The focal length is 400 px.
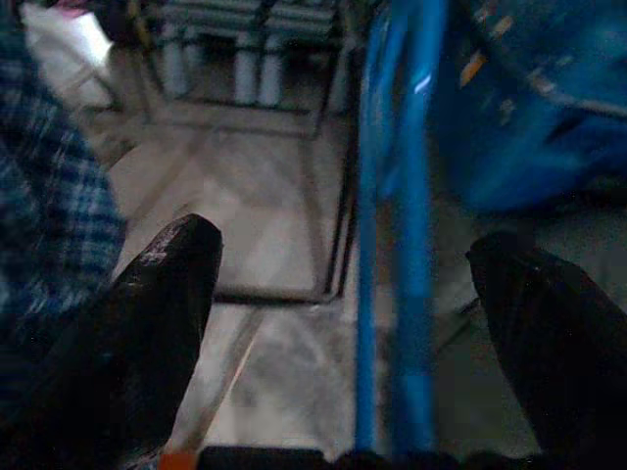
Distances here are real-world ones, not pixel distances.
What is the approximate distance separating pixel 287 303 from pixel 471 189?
1.567 feet

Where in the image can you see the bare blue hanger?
(401, 225)

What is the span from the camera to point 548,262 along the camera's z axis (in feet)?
0.260

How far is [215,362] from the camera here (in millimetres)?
772

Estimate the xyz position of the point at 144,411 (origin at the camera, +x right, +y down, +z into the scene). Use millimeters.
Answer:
(-28, 30, 66)

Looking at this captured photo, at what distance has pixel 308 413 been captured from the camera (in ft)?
2.414

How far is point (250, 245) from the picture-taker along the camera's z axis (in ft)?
3.140

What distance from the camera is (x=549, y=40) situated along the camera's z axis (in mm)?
383

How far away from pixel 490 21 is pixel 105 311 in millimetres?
539

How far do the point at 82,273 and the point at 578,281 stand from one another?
217 mm

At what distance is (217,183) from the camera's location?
42.29 inches

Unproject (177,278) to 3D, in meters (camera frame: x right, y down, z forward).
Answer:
(-0.025, 0.009, 0.074)

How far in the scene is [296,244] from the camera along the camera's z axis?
0.974 m

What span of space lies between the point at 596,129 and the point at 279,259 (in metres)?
0.670

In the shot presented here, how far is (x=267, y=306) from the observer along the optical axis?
85.3cm

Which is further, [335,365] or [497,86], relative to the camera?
[335,365]

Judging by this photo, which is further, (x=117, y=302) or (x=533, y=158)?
(x=533, y=158)

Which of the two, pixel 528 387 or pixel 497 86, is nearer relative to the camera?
pixel 528 387
